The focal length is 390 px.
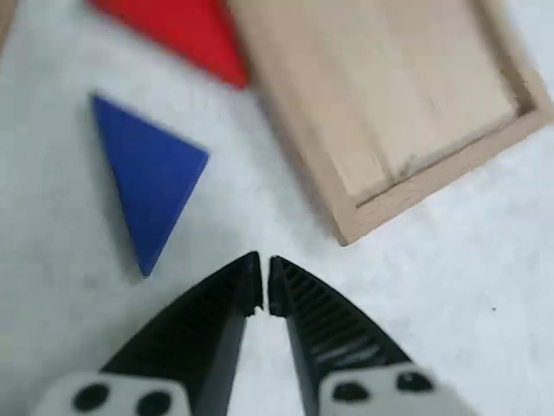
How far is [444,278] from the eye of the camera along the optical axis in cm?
18.1

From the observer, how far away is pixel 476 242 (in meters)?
0.190

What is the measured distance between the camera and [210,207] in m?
0.165

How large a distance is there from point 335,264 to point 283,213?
0.032m

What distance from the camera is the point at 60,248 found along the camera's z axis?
15.2 centimetres

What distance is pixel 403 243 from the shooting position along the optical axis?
18.2cm

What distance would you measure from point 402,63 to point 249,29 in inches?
3.21

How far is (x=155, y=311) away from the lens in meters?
0.155

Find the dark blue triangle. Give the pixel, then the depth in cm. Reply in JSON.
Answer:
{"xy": [148, 178], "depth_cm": 16.0}

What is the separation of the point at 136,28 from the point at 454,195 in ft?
0.551

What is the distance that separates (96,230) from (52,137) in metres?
0.042

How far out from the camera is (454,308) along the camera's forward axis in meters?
0.179

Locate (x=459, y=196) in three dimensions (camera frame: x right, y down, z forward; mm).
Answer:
(92, -3, 195)

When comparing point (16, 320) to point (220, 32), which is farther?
point (220, 32)

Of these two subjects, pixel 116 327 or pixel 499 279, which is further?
pixel 499 279

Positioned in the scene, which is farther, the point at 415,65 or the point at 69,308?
the point at 415,65

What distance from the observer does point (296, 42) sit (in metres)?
0.192

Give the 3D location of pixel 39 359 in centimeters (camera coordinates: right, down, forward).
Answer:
(-8.5, 5.7, 14.3)
